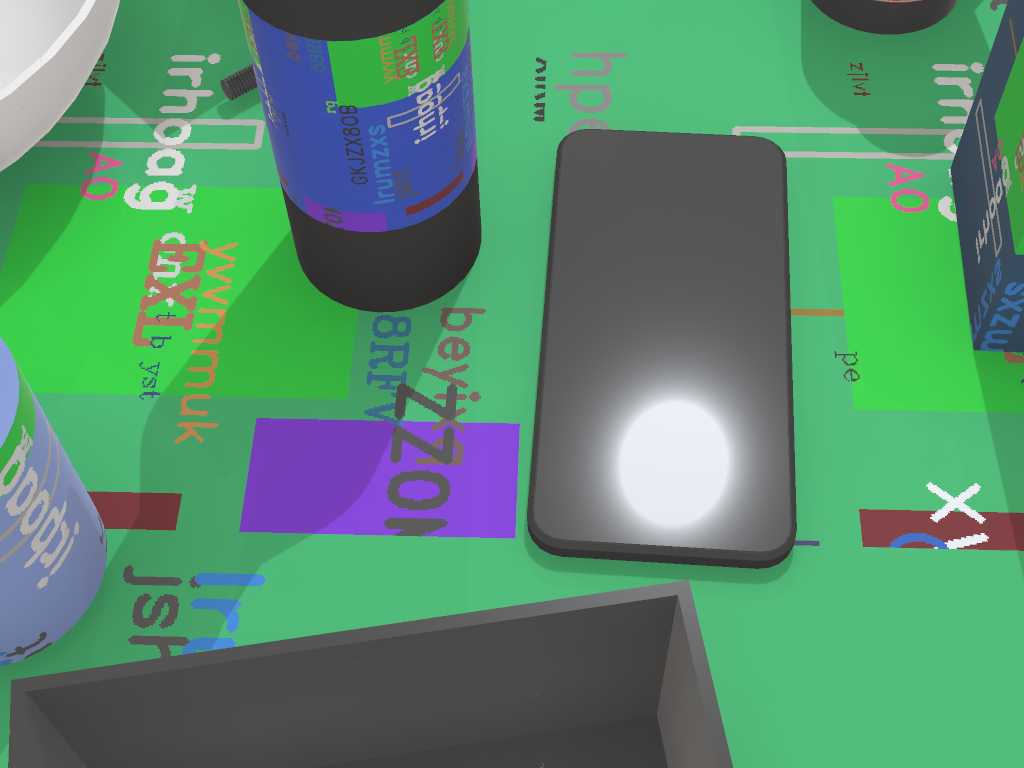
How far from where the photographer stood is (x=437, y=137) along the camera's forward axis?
16.00 inches

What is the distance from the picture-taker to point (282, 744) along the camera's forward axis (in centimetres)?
36.4

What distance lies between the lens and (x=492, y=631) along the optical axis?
1.068 feet

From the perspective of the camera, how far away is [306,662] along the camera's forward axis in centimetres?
32.4

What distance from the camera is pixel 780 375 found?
1.431 feet

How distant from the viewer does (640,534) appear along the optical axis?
0.41 m

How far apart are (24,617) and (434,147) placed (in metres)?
0.17

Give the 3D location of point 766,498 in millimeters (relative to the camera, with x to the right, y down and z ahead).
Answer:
(71, 32, 414)

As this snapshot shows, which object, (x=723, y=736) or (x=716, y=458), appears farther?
(x=716, y=458)

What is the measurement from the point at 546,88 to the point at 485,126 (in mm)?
27

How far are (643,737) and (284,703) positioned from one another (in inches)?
3.84

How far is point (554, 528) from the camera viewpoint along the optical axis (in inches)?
16.16

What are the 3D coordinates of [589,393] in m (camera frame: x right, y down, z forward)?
(0.023, 0.003, 0.434)

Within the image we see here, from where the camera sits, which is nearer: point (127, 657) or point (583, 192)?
point (127, 657)

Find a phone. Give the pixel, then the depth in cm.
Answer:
[666,353], 44.1 cm

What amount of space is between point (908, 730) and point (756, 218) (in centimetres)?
16.7

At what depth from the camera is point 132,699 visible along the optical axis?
327mm
